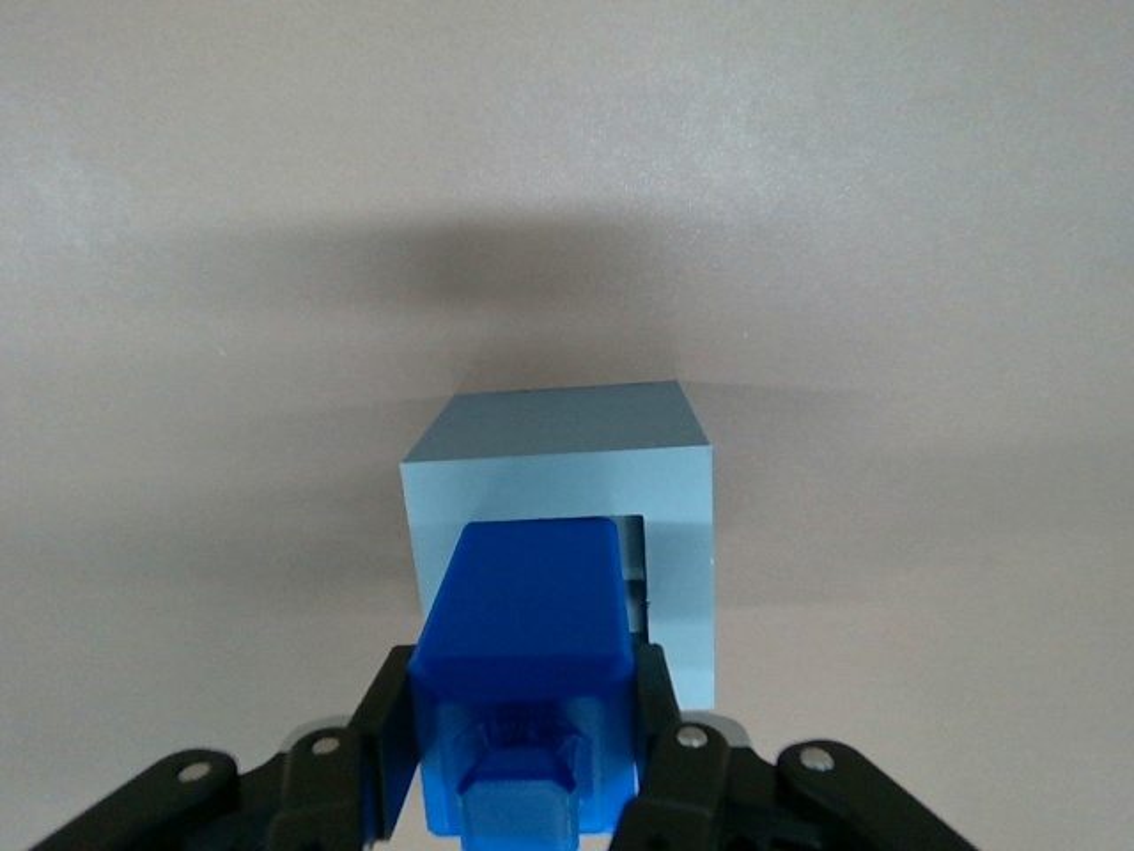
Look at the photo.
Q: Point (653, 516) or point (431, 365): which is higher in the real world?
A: point (653, 516)
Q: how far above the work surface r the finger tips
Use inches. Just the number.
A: 5.1
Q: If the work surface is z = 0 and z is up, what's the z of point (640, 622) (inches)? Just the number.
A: 2.9
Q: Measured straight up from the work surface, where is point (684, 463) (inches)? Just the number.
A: 3.1
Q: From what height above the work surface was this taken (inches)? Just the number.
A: 10.3
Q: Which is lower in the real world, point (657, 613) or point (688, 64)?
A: point (688, 64)
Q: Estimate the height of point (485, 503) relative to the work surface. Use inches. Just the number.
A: 3.1
